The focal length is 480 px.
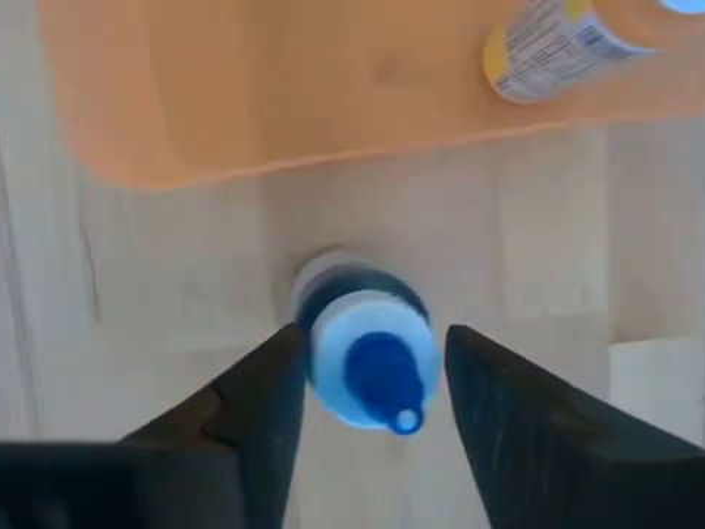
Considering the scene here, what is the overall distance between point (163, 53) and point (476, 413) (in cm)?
16.3

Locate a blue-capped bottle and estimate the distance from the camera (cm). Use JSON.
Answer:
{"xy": [359, 351], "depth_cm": 9.4}

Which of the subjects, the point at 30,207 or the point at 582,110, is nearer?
the point at 30,207

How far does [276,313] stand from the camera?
18.9cm

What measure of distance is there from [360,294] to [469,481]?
0.144 m

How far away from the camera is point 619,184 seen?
0.199m

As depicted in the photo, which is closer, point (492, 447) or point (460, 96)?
point (492, 447)

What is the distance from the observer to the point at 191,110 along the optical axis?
17.6 centimetres

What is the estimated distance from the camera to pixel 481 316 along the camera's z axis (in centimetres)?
19.9

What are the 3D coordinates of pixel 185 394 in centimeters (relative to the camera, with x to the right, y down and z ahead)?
(-6.7, 5.2, 18.8)

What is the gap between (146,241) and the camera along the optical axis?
180 mm

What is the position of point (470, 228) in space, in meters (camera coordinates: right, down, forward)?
(0.048, -0.014, 0.194)

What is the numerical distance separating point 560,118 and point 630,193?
44 mm

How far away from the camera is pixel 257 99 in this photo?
0.178 metres

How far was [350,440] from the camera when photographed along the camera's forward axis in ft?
0.652

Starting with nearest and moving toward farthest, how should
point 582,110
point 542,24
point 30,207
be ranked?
1. point 542,24
2. point 30,207
3. point 582,110

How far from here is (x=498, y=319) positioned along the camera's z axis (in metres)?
0.200

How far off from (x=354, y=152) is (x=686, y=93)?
140 mm
